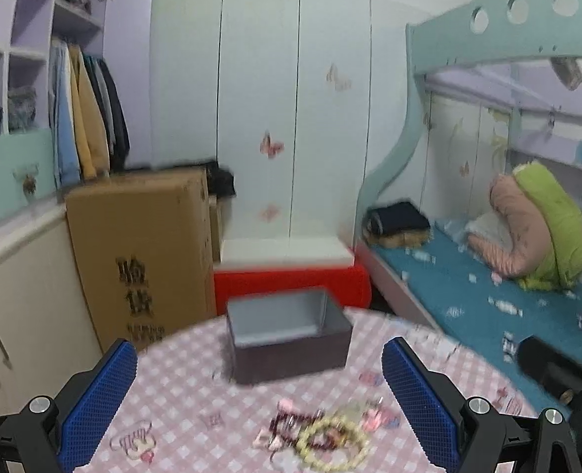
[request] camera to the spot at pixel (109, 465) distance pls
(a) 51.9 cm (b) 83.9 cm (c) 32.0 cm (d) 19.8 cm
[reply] d
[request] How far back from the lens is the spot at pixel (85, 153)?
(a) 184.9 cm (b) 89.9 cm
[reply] b
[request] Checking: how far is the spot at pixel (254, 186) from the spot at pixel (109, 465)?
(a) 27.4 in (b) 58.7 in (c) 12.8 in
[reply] b
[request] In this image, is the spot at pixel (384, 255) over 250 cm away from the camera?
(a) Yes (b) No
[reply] b
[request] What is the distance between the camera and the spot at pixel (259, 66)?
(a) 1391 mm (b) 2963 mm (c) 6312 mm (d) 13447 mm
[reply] a
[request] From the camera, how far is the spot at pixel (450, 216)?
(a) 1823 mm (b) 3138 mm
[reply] a
